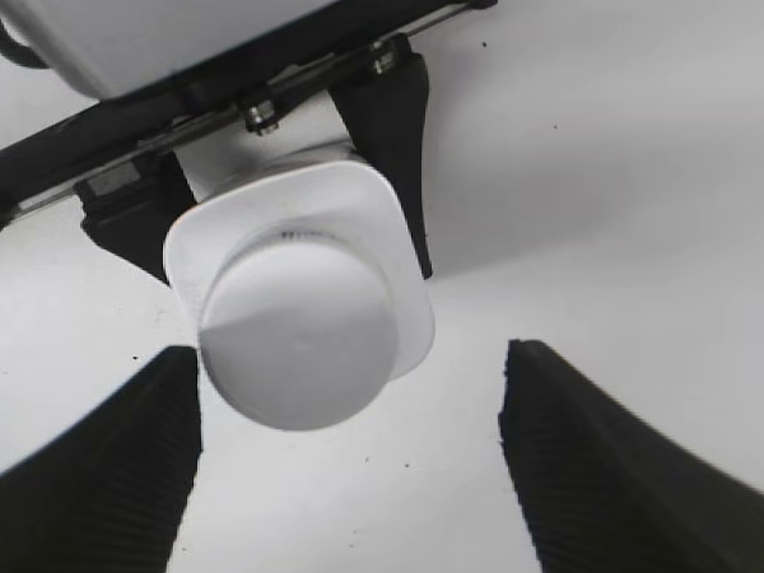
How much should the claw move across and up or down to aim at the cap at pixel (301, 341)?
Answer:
Left 0.010 meters / up 0.009 meters
